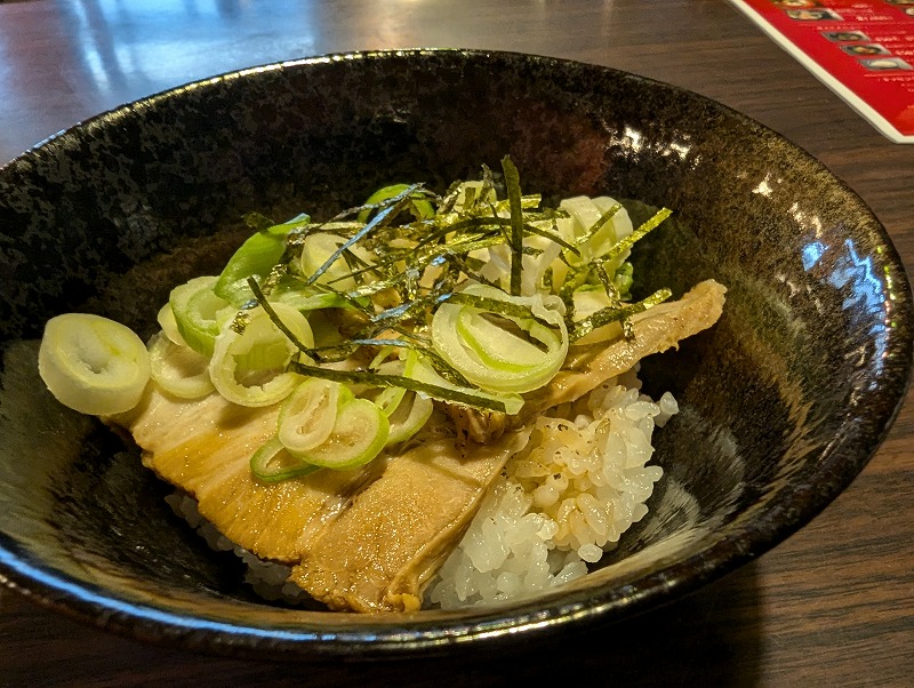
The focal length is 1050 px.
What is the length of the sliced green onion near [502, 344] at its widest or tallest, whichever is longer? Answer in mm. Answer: 22 millimeters.
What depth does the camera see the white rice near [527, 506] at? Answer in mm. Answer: 180 millimeters.
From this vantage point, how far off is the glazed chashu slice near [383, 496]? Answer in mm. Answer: 164 millimeters.
